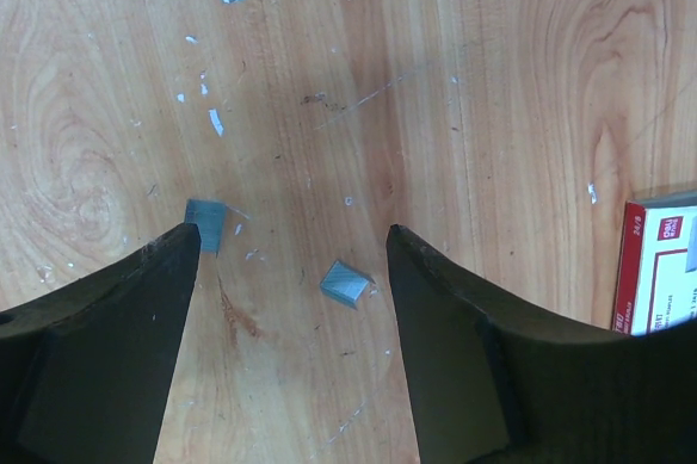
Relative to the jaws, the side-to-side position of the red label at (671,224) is 151 mm to the right.
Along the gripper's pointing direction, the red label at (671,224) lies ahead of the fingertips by 23 mm.
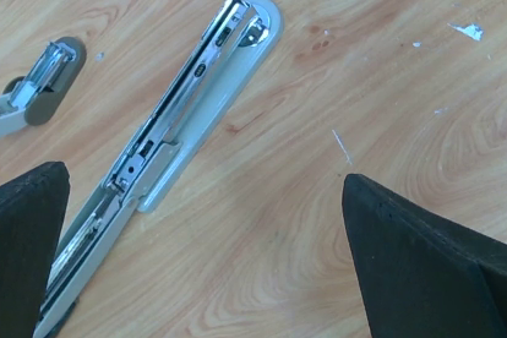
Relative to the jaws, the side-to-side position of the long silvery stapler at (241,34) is 20 mm to the right.
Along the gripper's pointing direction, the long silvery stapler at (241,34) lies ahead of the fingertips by 144 mm.
